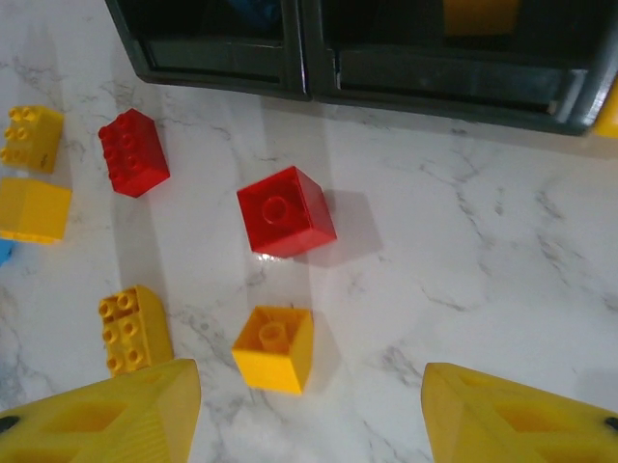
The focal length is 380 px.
Vertical direction in the photo, the red brick at pixel (287, 210) to the upturned yellow brick at pixel (273, 347): down.
In the image, the sideways direction toward the upturned yellow brick at pixel (273, 347) for the gripper is left.
